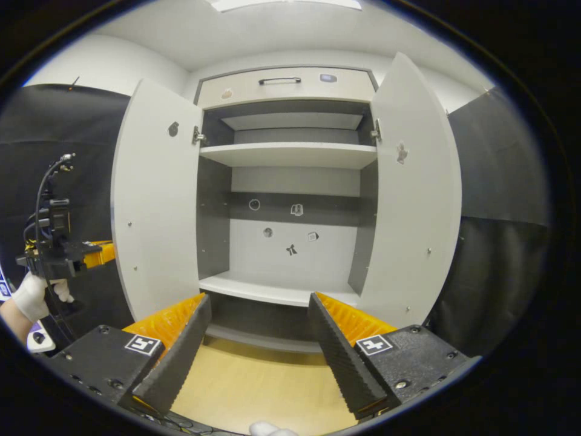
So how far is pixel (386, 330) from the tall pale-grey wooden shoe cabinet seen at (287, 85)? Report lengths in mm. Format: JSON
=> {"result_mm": 595}
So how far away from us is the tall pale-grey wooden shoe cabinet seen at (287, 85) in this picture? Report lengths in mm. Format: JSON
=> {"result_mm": 421}
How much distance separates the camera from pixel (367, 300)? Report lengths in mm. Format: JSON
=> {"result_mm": 403}
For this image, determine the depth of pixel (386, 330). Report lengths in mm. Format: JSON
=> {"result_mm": 83}
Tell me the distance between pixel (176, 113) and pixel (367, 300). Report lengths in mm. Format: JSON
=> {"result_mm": 682}
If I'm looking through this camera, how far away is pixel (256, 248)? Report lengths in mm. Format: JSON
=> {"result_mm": 820}
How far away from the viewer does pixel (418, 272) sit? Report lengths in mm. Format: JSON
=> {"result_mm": 215}
